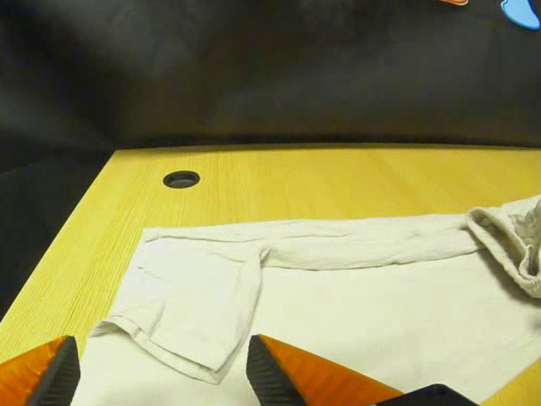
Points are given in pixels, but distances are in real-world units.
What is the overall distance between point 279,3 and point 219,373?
1.610 ft

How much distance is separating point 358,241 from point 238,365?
7.64 inches

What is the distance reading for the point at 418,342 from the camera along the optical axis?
22.7cm

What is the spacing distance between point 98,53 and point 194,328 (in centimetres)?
43.3

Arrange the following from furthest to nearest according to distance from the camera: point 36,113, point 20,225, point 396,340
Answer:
point 20,225 > point 36,113 > point 396,340

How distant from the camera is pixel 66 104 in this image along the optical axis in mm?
443

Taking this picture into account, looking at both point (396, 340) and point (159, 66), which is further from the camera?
point (159, 66)

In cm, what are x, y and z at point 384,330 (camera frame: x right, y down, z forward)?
(9.6, 10.8, 23.9)

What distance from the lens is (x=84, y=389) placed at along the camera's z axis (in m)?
0.165

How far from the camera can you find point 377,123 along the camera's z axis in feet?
1.884

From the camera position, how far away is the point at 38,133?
1.476 feet

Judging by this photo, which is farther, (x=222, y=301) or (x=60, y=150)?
(x=60, y=150)

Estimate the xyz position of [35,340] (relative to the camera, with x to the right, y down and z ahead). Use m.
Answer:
(-0.168, 0.124, 0.191)

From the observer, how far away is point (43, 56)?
14.66 inches

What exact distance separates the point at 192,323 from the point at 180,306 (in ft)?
0.075

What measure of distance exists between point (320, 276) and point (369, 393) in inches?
7.84

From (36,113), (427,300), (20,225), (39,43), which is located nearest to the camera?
(427,300)

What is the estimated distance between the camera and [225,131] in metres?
0.545

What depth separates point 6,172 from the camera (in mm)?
451

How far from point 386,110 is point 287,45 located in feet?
0.716

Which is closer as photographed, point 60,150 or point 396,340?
point 396,340

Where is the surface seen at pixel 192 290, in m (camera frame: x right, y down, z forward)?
(-0.062, 0.083, 0.270)

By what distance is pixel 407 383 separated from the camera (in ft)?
0.633
